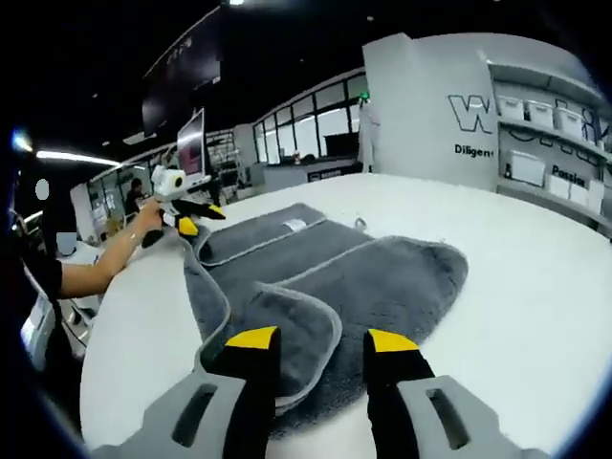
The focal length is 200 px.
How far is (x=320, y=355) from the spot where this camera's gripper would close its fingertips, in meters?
0.041

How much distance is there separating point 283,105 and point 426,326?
5952mm

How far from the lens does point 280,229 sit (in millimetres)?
404

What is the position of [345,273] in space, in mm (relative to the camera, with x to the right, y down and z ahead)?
(35, 44, 244)

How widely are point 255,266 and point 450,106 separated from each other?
2.675 m

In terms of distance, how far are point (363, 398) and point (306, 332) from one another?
80 millimetres

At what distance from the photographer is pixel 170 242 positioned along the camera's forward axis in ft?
1.449

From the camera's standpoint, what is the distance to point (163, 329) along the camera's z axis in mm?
171

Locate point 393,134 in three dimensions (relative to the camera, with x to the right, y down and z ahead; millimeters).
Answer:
(1014, -1382, 2297)

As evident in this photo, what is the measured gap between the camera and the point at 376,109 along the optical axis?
229.0 cm

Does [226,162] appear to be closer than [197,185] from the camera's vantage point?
No

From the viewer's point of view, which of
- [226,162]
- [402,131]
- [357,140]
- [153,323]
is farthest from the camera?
[226,162]

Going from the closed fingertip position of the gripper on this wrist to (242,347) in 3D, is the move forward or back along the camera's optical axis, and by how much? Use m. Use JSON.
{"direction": "back", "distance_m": 0.045}

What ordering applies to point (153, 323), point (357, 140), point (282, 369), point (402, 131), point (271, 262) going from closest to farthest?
1. point (282, 369)
2. point (153, 323)
3. point (271, 262)
4. point (402, 131)
5. point (357, 140)

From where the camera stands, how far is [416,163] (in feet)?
7.370

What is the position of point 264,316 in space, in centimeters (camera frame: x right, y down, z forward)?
(-5.3, 7.9, 18.8)

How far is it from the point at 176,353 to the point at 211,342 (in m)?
0.051

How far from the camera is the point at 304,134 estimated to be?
4559mm

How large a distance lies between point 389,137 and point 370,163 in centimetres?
48.9

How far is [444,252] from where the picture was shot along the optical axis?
0.732 ft

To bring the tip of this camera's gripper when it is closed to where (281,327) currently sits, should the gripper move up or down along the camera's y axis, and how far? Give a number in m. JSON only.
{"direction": "down", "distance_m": 0.028}

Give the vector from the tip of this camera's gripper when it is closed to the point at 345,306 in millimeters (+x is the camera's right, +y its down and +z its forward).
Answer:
(17, 12, 64)

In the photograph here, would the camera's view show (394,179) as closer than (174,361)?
No

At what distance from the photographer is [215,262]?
30.4cm

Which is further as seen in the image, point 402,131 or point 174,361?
point 402,131

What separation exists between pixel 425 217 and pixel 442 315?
29.3 cm

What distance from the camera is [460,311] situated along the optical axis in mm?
157
